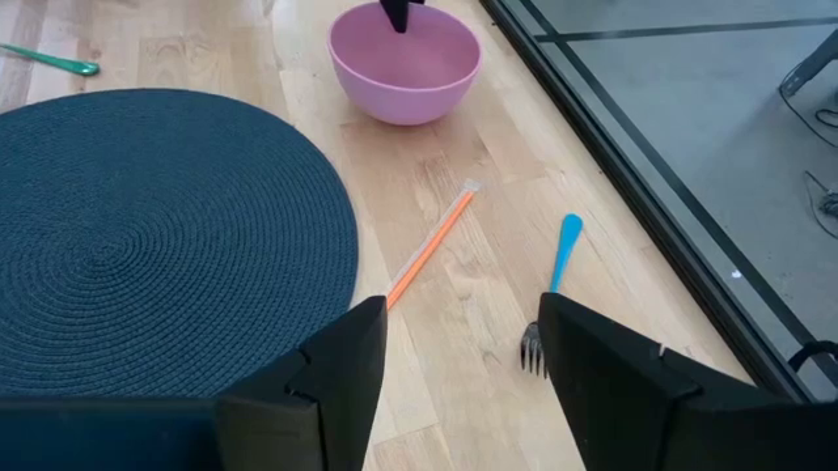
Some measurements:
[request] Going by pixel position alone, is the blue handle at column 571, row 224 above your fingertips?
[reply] yes
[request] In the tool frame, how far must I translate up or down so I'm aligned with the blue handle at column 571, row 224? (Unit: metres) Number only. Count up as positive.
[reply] -0.072
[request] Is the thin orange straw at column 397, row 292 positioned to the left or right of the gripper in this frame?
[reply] left
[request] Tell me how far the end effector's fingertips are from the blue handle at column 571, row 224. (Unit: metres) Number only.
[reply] 0.319
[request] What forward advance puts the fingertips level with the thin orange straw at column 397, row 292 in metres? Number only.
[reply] 0.206
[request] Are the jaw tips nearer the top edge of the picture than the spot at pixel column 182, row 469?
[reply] yes
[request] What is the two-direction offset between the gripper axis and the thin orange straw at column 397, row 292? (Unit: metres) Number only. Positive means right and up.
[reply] [-0.030, -0.104]
